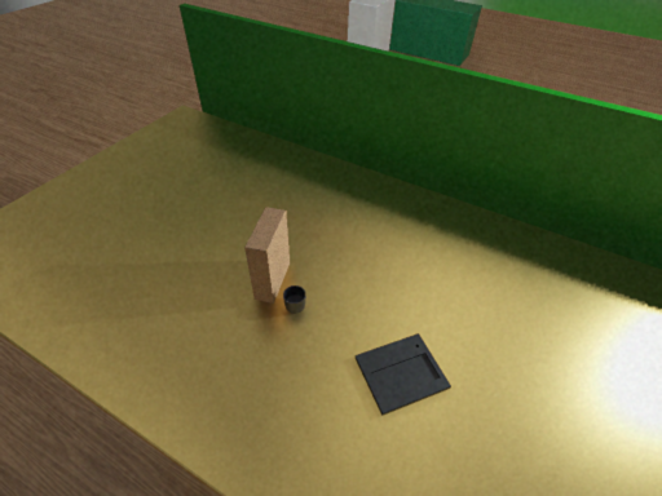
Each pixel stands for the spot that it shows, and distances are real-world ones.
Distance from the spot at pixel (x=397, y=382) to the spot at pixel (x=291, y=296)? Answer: 0.219 metres
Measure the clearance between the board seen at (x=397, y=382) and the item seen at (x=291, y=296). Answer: 0.116 metres
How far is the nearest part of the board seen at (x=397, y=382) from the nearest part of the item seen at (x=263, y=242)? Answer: 0.163 metres
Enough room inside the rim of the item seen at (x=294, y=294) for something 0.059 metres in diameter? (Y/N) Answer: N
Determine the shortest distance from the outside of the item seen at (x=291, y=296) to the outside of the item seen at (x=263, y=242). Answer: 0.017 metres
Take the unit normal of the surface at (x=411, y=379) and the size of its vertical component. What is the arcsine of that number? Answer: 89°
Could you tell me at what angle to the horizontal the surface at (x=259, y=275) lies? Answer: 90°
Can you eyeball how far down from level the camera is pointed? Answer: 46°
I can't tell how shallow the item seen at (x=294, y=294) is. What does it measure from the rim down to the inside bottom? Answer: 0.023 metres
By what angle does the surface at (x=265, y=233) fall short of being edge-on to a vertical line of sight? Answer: 89°
